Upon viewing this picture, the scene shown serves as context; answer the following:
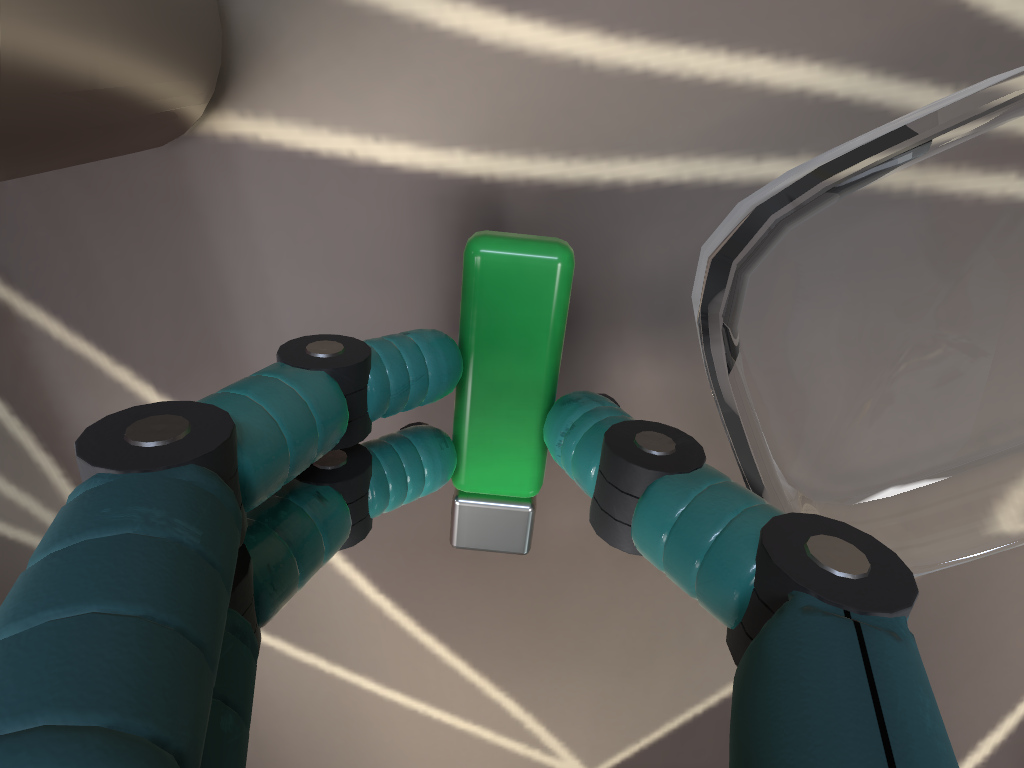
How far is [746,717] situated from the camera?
0.064m

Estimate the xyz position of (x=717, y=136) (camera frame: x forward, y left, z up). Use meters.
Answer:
(0.138, -0.049, 0.059)

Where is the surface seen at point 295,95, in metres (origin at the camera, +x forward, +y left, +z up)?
(0.136, 0.050, 0.067)

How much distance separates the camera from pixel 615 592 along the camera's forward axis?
19.9 centimetres

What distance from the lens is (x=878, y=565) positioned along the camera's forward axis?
8.0cm

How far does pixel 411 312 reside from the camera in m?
0.157

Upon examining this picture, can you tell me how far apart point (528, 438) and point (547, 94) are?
0.260 feet

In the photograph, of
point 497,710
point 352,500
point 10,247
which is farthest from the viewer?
point 497,710

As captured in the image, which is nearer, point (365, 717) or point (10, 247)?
point (10, 247)

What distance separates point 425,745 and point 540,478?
16.5cm

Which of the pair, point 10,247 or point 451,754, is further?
point 451,754

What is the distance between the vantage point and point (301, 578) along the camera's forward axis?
9.8 centimetres

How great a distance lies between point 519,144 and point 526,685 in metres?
0.188

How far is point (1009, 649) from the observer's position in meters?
0.204

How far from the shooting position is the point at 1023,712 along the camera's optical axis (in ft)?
0.702

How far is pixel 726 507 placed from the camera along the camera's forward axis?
9.0cm

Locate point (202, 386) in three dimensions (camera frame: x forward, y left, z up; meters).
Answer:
(0.168, 0.089, -0.001)

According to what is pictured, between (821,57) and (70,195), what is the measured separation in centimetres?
18.2

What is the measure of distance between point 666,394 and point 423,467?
0.256 feet

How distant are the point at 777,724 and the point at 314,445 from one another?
7.1 cm

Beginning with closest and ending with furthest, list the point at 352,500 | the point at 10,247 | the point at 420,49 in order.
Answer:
the point at 352,500, the point at 420,49, the point at 10,247

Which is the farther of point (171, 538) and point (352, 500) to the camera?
point (352, 500)

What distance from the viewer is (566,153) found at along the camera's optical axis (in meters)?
0.140
